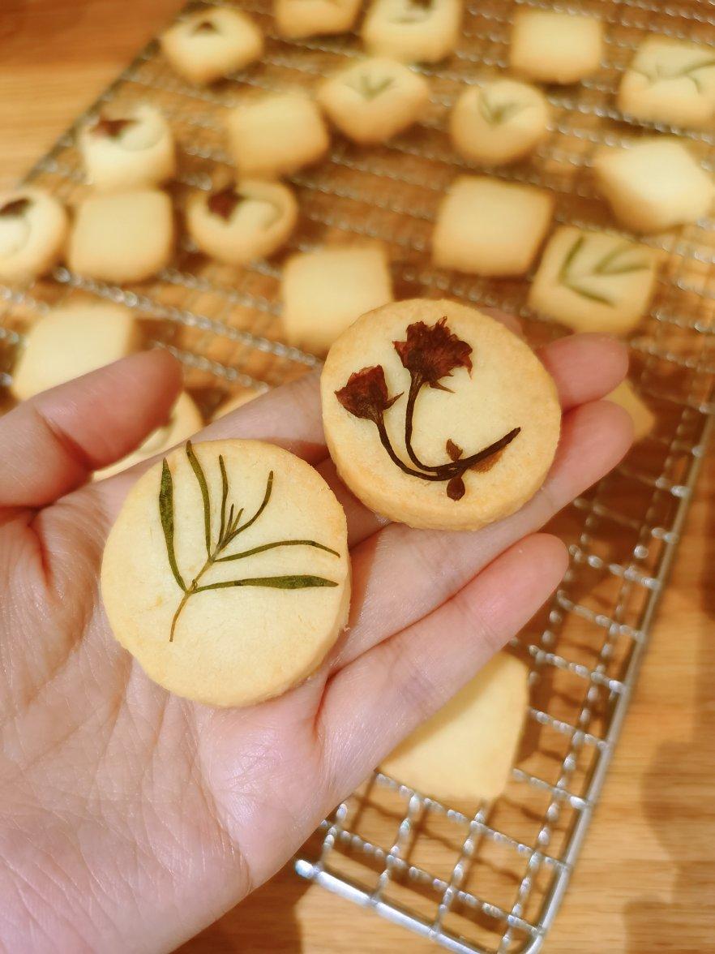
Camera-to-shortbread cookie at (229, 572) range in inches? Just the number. 10.3
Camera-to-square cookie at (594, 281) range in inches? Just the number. 13.2
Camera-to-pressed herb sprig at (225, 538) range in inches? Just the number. 10.4
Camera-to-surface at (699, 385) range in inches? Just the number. 13.4
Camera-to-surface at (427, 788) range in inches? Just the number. 11.6
